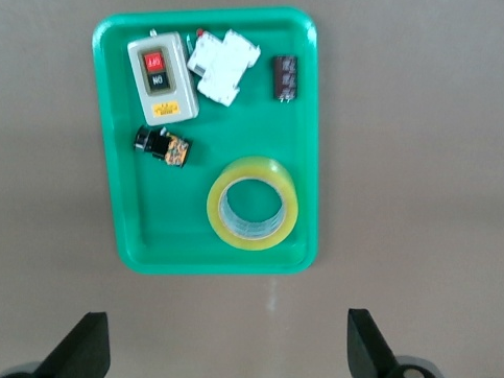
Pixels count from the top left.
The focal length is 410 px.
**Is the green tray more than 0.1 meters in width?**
Yep.

